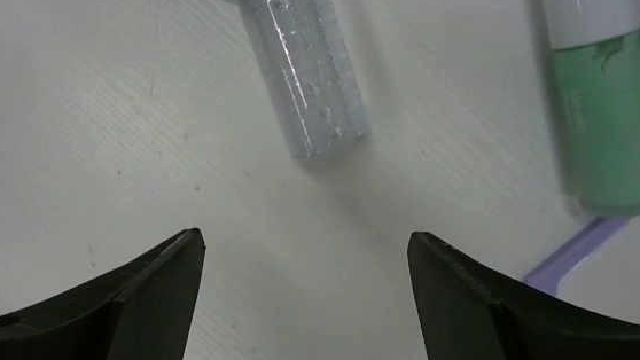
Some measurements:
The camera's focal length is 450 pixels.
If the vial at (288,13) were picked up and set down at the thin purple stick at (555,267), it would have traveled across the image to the right.
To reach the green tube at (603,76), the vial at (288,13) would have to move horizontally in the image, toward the right.
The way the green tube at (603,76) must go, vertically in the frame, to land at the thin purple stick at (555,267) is down.
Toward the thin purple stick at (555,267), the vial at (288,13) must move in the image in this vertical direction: down.
